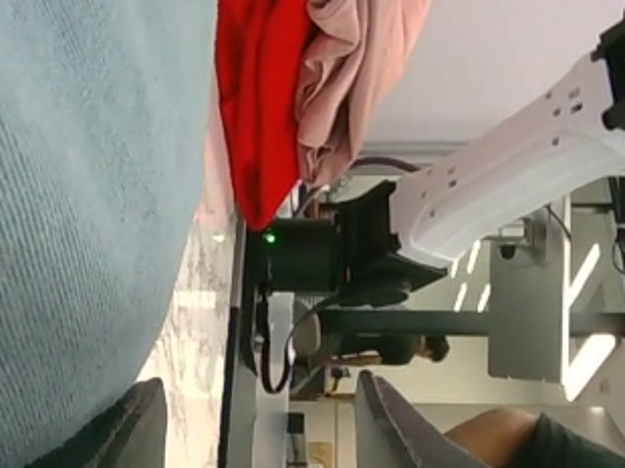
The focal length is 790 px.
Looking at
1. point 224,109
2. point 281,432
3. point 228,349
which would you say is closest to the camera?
point 224,109

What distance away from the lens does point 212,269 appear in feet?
1.538

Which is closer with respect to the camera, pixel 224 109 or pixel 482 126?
pixel 224 109

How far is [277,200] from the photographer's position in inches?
22.55

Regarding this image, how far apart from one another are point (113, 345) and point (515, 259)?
1.152m

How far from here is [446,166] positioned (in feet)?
1.870

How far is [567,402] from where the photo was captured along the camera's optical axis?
4680mm

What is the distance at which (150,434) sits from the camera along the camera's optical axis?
125 millimetres

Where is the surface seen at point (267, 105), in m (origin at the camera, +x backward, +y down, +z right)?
(-0.498, -0.079, -0.029)

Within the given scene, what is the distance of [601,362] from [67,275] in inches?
193.83

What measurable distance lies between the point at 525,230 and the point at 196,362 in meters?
0.892

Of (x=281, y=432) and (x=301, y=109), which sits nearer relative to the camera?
(x=301, y=109)

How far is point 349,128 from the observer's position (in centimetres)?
55.6

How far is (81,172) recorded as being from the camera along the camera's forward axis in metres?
0.125

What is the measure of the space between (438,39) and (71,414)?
805mm

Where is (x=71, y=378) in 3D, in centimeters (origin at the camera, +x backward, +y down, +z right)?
(-12.1, 2.3, -3.8)

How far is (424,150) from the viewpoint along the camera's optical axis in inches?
39.94

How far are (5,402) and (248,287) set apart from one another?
0.509m

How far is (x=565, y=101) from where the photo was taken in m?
0.488

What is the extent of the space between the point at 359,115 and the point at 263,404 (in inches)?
12.06

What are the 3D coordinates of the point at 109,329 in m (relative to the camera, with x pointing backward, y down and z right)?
(-0.132, 0.016, -0.034)

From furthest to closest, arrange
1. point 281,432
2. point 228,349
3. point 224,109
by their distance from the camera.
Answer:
point 281,432, point 228,349, point 224,109
